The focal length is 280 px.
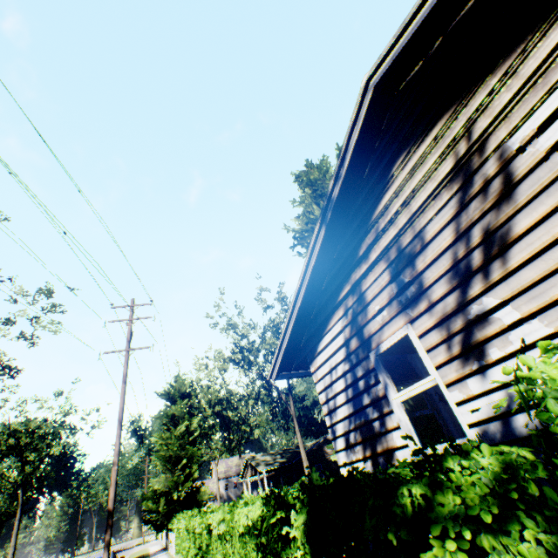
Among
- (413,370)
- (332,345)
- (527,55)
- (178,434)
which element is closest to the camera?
(527,55)

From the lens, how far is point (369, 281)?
4914 millimetres

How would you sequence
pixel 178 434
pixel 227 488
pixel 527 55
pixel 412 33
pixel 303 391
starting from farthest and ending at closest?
pixel 227 488 > pixel 303 391 > pixel 178 434 > pixel 412 33 > pixel 527 55

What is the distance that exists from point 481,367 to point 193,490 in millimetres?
36845

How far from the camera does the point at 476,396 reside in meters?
3.21

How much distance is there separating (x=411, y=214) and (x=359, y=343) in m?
2.38

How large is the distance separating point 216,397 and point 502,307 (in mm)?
36111

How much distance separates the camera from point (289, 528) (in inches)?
138

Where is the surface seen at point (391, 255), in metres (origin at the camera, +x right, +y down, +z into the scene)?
(1.80, -0.37, 4.47)

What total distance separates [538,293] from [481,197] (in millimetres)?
1218

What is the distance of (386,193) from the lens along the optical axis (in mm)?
4613

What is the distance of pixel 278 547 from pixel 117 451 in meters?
9.09

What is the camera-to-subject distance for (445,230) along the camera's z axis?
3643mm

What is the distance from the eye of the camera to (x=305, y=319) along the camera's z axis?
6676mm

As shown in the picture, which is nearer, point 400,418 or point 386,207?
point 400,418

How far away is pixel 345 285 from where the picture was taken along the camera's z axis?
5527 millimetres

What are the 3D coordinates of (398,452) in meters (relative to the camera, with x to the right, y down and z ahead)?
(1.79, 2.62, 4.20)

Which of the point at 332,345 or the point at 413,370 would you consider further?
the point at 413,370

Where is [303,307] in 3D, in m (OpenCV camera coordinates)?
(0.57, 0.65, 6.44)

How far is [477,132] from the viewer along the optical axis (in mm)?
3316

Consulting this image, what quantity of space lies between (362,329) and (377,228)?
5.87 feet

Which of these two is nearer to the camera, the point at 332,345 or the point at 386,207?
the point at 386,207

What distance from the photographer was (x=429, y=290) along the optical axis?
3818 mm
